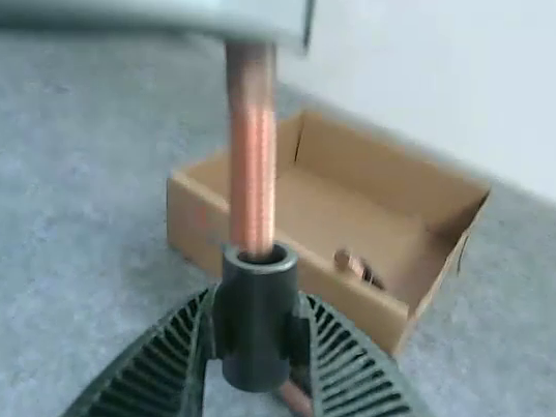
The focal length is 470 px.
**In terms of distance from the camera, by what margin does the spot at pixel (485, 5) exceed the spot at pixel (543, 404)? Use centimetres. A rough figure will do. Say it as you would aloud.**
fifteen centimetres

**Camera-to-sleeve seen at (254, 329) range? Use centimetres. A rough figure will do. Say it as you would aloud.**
eleven centimetres

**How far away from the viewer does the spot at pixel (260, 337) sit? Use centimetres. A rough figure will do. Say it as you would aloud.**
eleven centimetres

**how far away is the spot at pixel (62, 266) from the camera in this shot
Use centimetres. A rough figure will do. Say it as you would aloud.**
twenty-seven centimetres

